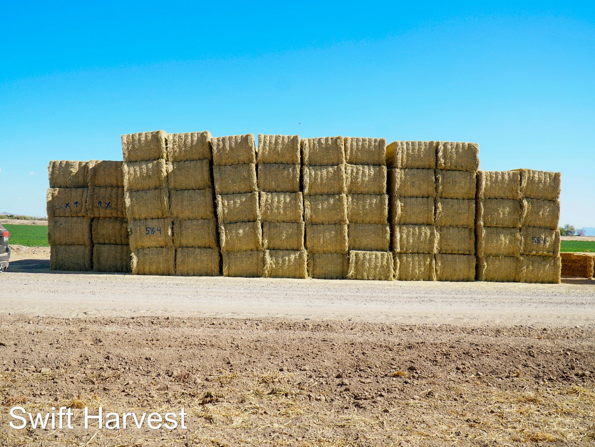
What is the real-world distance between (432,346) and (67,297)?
8.34 metres

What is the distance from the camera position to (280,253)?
13.9 metres

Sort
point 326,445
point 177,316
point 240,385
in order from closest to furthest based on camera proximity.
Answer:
point 326,445 < point 240,385 < point 177,316

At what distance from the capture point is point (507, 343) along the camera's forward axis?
6.12 meters

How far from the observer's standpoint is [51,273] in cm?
1375

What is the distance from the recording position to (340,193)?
13924 mm

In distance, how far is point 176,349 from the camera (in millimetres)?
5606

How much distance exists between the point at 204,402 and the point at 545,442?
11.7 ft

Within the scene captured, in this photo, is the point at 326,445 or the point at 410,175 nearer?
the point at 326,445

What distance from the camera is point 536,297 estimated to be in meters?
10.5

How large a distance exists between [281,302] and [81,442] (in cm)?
571

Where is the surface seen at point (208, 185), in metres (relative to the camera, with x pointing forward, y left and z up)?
(14.36, 3.42, 1.44)

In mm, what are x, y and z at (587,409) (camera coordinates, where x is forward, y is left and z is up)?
(4373, -3356, -2148)

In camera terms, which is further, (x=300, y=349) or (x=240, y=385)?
(x=300, y=349)

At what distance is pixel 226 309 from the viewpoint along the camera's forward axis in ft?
26.5

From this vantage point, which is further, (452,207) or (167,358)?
(452,207)

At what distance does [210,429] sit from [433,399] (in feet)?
8.46

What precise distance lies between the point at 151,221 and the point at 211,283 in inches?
169

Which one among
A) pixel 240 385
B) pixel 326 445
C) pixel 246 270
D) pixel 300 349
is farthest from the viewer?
pixel 246 270

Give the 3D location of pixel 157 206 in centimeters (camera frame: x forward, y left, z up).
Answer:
(1433, 534, 64)

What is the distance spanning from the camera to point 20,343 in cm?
576

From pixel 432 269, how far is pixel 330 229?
160 inches

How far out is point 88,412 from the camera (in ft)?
13.3
